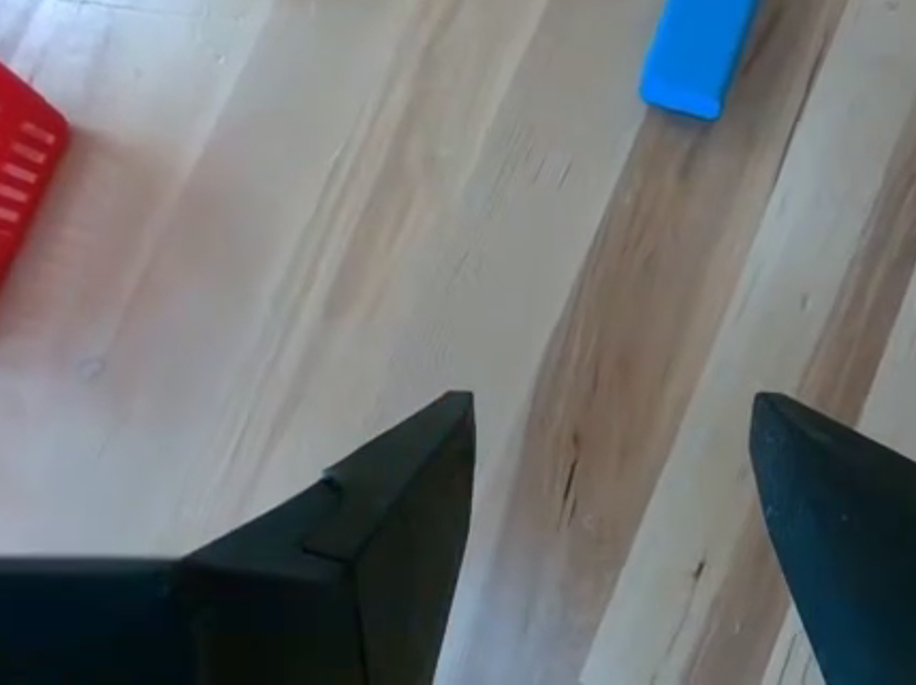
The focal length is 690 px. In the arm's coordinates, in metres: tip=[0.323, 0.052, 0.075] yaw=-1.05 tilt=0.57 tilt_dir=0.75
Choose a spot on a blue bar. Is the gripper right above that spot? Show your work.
Blue bar: pixel (712, 13)
Where the gripper would land: (645, 437)
Offset right in the picture ≈ 0.024 m
Offset up in the picture ≈ 0.120 m
Picture right, in the arm's axes = (cos(yaw), sin(yaw)) = (cos(-1.05), sin(-1.05)) = (0.498, -0.867)
Picture up, in the arm's axes = (-sin(yaw), cos(yaw)) = (0.867, 0.498)
Move = offset right × picture right + offset up × picture up = 0.024 × (0.498, -0.867) + 0.120 × (0.867, 0.498) = (0.116, 0.039) m
Target = tip + move = (0.323, 0.052) + (0.116, 0.039) = (0.439, 0.091) m
Length of the move = √(0.116² + 0.039²) = 0.122 m
Lined up (within 0.02 m)? 0.122 ≥ 0.02, so no
